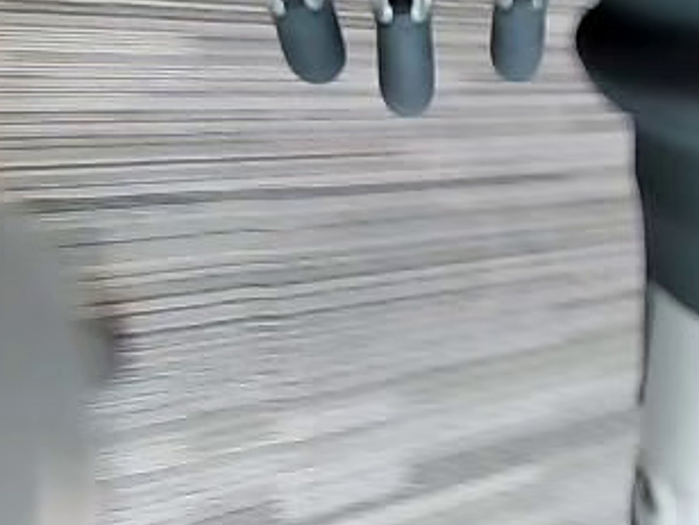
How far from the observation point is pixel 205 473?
58.1cm

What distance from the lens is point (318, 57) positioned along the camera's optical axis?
0.168 meters

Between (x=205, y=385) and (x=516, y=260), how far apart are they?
0.995ft

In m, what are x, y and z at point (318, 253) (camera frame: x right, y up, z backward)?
(-0.023, 0.010, -0.612)

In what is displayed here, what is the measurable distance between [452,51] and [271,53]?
0.175 metres

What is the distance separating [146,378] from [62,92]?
0.742 ft

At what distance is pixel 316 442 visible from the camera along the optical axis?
0.605 metres

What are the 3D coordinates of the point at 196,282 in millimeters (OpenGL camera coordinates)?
(-117, -14, -585)

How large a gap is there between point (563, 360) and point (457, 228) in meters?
0.176

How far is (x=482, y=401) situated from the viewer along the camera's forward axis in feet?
2.129

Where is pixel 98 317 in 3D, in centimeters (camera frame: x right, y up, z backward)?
(-18.1, -3.8, -56.5)

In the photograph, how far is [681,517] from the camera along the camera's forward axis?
72mm

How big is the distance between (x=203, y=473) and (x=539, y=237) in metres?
0.366

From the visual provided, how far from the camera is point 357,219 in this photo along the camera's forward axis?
623mm

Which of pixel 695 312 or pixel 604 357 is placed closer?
pixel 695 312

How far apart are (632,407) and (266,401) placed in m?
0.380

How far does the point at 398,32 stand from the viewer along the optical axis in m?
0.155

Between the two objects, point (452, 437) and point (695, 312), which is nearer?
point (695, 312)

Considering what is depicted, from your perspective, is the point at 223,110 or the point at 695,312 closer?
the point at 695,312

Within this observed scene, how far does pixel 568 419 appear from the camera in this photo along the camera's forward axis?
0.676 meters

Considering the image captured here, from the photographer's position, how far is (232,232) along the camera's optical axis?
59.4 cm
